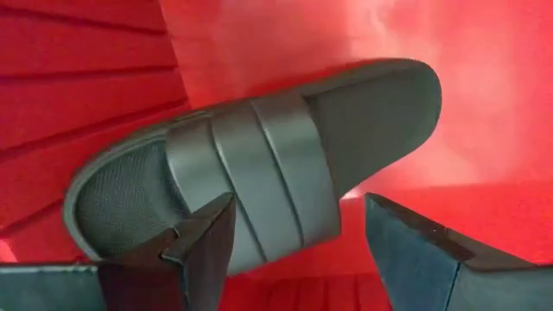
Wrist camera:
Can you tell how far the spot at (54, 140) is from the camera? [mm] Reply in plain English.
The distance between the lens and the spot at (54, 140) is 139 mm.
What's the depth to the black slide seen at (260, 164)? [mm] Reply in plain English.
Along the camera's viewing axis, the black slide seen at (260, 164) is 137 mm out.
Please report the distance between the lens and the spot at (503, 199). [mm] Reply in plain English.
In this image, the depth of the spot at (503, 199) is roughly 239 mm.
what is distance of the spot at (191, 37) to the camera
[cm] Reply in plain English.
The distance from the camera to the spot at (191, 37) is 24.8 cm.
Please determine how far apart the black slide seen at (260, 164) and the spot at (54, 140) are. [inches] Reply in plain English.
Measured in 3D, the distance from the black slide seen at (260, 164) to the spot at (54, 140) is 4.1 in.
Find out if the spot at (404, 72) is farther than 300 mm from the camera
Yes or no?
no
